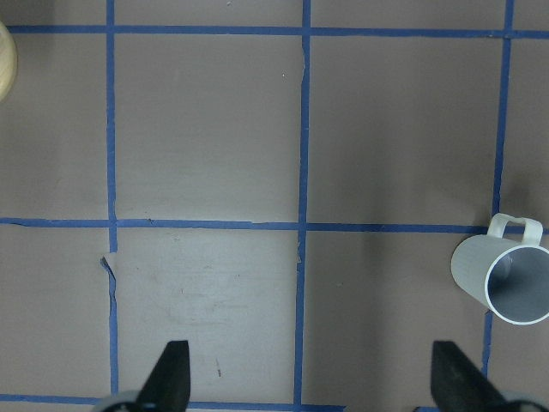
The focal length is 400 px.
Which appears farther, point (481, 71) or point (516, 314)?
point (481, 71)

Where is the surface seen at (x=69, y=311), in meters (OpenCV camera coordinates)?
(-0.270, 0.135, 0.518)

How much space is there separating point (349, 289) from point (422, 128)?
22.1 centimetres

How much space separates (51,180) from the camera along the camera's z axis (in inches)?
19.88

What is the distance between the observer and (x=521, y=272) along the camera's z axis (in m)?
0.474

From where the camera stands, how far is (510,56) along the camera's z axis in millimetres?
482

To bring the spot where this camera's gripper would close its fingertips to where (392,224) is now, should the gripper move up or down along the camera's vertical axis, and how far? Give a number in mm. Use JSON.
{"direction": "up", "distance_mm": 36}

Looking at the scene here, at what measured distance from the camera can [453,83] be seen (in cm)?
48.6

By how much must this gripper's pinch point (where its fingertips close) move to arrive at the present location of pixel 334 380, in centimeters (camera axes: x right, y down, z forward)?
(6.4, 16.9, 36.0)

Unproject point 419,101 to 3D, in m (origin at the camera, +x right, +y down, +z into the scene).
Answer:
(0.176, -0.130, 0.489)

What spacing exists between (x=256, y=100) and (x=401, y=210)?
228 millimetres

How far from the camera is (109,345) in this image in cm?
52.1

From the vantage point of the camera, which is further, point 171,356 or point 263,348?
point 263,348

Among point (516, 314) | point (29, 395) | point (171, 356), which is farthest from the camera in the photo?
point (29, 395)

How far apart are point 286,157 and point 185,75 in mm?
160

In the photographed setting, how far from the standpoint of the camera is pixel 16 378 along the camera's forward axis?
0.528 meters

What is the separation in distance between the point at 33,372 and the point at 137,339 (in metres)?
0.150

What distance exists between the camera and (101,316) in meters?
0.518

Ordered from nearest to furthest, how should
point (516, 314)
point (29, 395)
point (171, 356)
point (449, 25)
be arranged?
point (171, 356), point (516, 314), point (449, 25), point (29, 395)

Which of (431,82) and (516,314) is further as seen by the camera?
(431,82)

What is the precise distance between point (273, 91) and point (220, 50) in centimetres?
8.2

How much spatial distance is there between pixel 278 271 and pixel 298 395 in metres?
0.167

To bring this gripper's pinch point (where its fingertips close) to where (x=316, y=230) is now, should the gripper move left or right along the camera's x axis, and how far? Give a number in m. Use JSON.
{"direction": "right", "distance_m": 0.037}

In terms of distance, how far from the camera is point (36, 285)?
0.516 m

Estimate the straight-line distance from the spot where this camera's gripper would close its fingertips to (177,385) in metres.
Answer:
0.054

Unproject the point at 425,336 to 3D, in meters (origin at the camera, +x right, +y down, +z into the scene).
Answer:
(0.191, 0.166, 0.513)

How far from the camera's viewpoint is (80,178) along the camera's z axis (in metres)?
0.504
